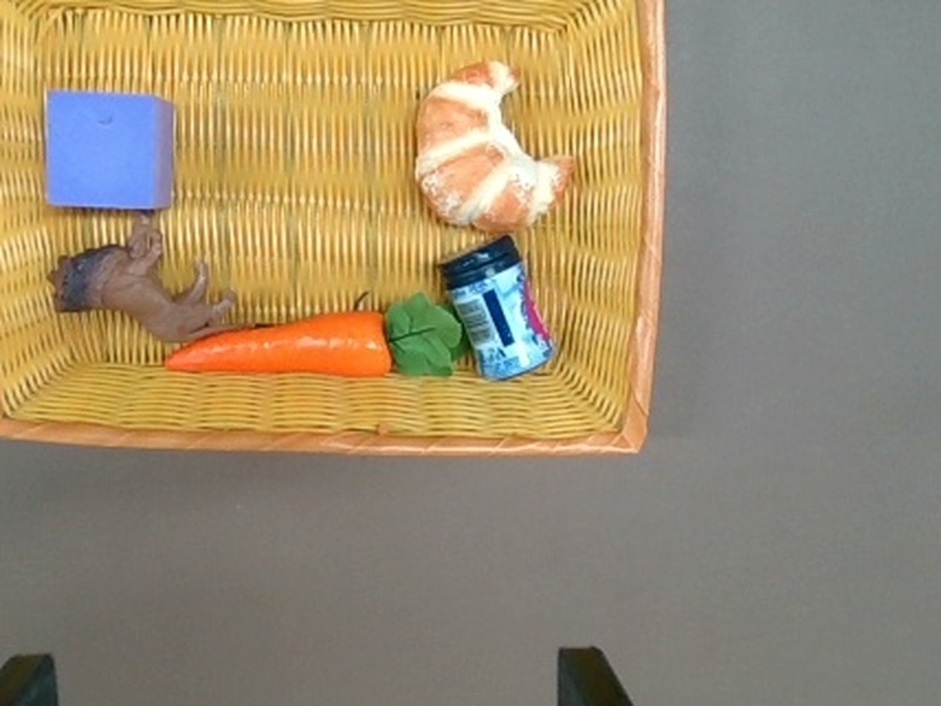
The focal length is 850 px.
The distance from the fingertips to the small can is 35.3 centimetres.
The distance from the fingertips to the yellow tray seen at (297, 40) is 42.5 centimetres.
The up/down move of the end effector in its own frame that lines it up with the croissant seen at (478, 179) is 12.0 centimetres up.
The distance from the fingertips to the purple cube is 37.3 centimetres.
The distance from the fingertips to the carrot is 35.4 centimetres.
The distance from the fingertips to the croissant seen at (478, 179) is 36.4 centimetres.
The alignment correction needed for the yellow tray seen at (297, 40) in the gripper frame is 2.8 centimetres left and 20.5 centimetres up.
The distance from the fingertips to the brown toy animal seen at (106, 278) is 38.9 centimetres.
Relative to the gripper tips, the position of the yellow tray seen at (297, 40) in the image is higher.
